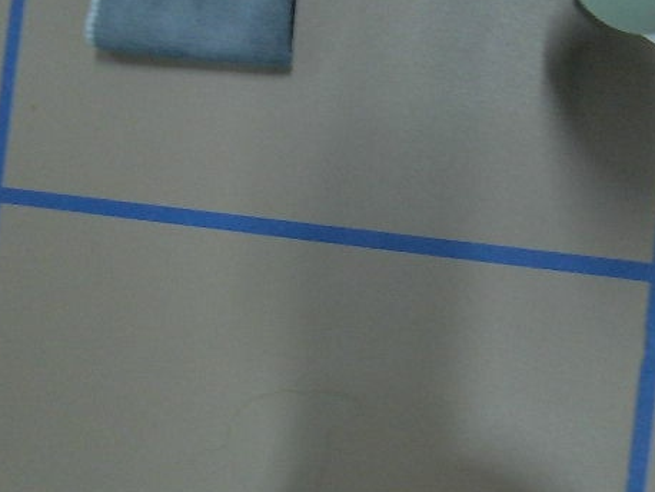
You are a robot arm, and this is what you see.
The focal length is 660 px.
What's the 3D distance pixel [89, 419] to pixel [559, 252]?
~297 millimeters
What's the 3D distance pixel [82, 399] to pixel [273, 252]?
~152 millimeters
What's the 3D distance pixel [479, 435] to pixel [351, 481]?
~78 millimeters
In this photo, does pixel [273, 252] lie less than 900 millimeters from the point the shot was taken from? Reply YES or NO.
YES
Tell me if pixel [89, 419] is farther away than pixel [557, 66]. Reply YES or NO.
YES
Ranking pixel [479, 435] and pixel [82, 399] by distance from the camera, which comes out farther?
pixel [82, 399]
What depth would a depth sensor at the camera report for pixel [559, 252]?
~354 millimeters
